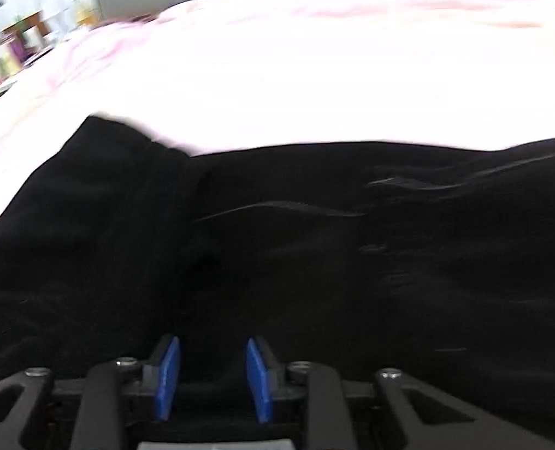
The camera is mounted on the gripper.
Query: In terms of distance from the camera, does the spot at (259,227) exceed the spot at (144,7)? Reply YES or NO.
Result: NO.
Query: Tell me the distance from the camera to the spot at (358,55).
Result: Around 44.1 cm.
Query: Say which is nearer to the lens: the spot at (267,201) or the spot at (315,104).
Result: The spot at (267,201).
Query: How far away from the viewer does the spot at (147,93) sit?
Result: Around 50.8 cm.
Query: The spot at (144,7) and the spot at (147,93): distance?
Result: Around 77.5 cm.
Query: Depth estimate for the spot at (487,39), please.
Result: Around 41.8 cm.
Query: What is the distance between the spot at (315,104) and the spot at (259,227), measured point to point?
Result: Around 18.6 cm.
